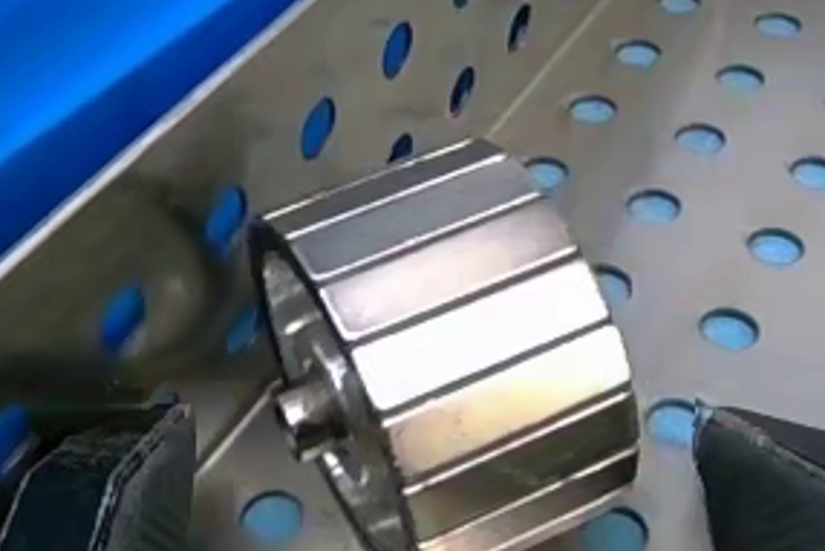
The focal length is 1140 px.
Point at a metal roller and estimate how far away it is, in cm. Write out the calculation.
Location: (457, 379)
Opposite edges: (358, 182), (529, 544)
Size in the image = √((529 - 358)² + (544 - 182)²) = 400 px
Physical size ≈ 3.4 cm
Depth = focal length × physical size / size in the image = 1140 × 3.4 / 400 = 9.7 cm
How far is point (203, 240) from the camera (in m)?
0.104
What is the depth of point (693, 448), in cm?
11.1
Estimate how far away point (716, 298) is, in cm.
12.5
